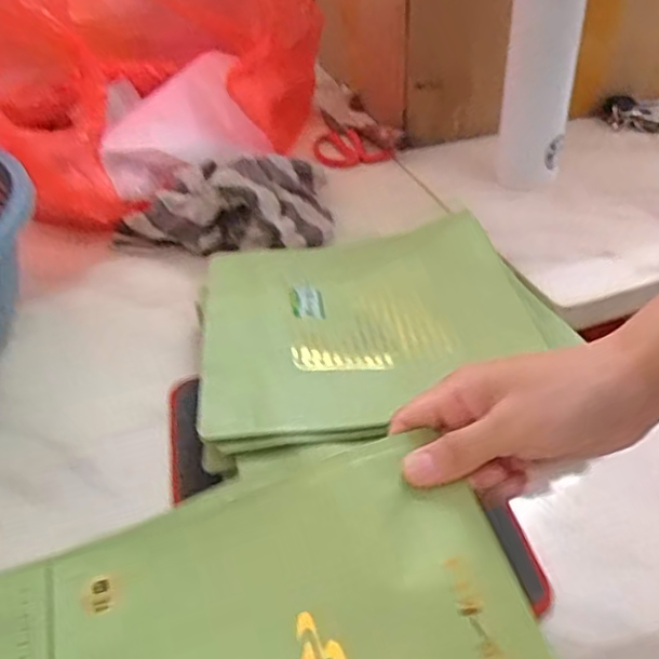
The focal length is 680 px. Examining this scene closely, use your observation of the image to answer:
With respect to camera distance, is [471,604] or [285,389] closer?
[471,604]

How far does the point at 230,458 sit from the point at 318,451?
5.4 cm

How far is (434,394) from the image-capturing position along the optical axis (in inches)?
13.56

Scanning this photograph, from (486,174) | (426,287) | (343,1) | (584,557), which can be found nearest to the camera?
(584,557)

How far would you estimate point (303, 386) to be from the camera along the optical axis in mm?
466

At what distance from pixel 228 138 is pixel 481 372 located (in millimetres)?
604

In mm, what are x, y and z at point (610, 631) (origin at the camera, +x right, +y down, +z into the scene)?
(151, 162, 363)

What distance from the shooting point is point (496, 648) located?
284mm

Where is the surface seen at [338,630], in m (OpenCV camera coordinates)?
(0.004, 0.130, 0.297)

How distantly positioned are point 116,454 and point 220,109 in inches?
20.60

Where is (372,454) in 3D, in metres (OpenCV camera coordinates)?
(0.021, 0.061, 0.335)

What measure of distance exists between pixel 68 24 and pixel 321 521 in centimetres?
55.7

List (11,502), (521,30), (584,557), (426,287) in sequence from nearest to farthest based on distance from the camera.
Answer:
(584,557) < (11,502) < (426,287) < (521,30)

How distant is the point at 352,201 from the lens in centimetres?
73.3

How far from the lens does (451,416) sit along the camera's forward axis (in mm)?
336

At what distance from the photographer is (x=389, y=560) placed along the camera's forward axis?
1.004ft

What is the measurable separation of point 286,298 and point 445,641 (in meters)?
0.310

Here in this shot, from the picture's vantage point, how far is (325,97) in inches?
37.89

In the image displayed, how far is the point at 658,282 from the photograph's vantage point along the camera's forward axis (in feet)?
1.956

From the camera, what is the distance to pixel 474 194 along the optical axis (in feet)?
2.404

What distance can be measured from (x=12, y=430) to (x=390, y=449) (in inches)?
12.31

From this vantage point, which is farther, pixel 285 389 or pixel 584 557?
pixel 285 389

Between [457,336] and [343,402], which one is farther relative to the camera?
[457,336]
